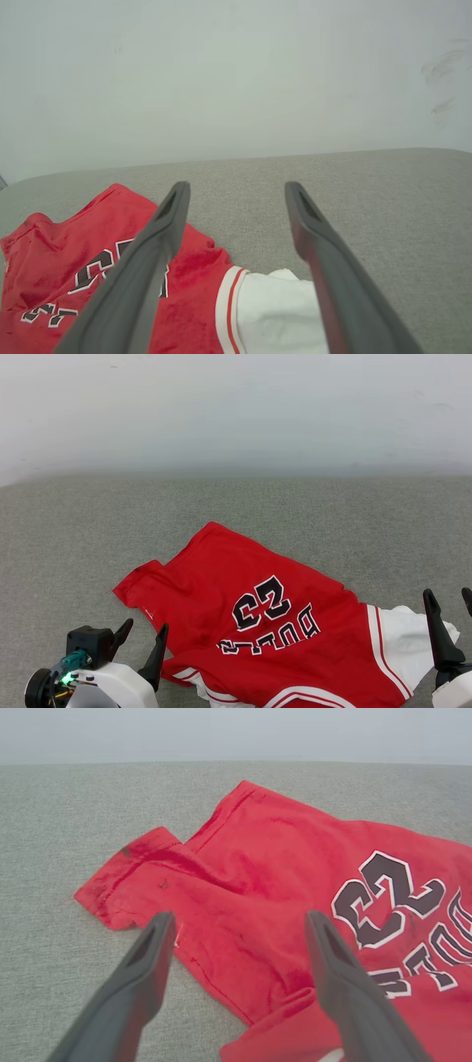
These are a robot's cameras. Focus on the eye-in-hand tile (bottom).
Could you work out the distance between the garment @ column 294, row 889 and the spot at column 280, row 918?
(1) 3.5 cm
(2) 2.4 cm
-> 1
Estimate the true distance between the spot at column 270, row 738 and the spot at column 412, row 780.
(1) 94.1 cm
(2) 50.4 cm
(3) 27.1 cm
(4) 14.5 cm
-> 3
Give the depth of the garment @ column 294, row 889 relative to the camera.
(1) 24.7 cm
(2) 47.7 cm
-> 1
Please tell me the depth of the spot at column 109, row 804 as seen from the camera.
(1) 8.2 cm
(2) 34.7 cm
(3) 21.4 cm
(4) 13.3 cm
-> 2
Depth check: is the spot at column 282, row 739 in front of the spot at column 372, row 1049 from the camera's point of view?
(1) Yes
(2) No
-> 2
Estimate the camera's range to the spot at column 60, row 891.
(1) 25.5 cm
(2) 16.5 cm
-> 1
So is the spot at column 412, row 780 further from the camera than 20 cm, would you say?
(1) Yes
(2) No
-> 1
